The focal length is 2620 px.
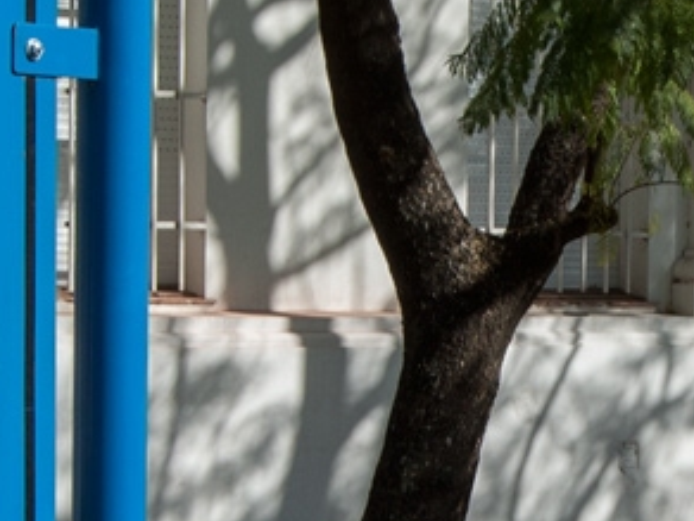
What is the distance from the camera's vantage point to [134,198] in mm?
4059

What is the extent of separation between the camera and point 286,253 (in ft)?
45.7

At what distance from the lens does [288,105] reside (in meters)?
13.9

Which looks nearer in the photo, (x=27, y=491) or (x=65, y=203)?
(x=27, y=491)

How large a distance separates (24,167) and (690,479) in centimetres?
1136

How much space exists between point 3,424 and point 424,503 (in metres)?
5.66

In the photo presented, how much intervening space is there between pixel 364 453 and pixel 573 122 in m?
5.03

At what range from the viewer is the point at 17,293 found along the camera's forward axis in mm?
3913

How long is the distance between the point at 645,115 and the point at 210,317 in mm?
5007

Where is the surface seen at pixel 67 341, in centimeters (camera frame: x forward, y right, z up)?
(1266, -134, -39)

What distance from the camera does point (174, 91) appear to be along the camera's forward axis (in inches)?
547

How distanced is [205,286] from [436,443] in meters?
4.53

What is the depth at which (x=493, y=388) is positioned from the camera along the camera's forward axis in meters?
9.61

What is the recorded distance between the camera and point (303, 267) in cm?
1399

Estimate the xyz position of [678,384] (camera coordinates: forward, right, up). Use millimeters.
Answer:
(14872, 1892, -706)

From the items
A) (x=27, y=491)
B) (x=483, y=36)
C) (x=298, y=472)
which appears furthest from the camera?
(x=298, y=472)

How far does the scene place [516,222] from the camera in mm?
9528

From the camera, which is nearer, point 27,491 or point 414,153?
point 27,491

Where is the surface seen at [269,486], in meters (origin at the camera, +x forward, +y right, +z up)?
(13.61, -0.40, -1.17)

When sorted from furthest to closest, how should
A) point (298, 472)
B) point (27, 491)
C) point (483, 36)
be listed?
point (298, 472) → point (483, 36) → point (27, 491)

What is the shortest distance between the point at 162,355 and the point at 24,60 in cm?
927

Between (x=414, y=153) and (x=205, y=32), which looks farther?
(x=205, y=32)

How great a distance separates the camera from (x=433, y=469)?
31.1 ft
